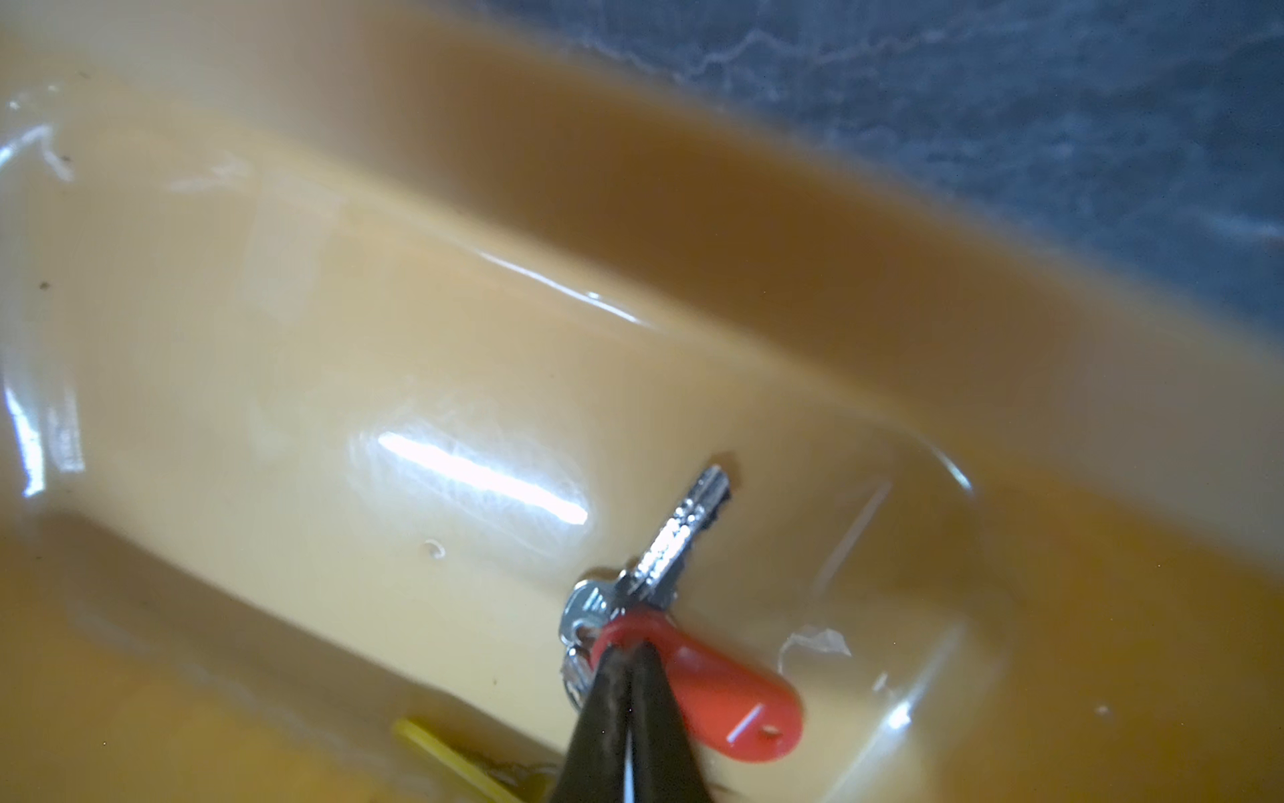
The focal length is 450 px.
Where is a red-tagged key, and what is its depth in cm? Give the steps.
Pixel: (742, 709)
Edge pixels: (600, 633), (797, 741)
Apparent size = sqrt((797 - 600)^2 + (741 - 633)^2) = 225 px
Real size ≈ 4.9 cm
Distance from the camera = focal length * real size / apparent size = 450 * 4.9 / 225 = 9.8 cm
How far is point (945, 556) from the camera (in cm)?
8.3
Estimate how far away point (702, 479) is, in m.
0.086
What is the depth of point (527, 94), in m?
0.073
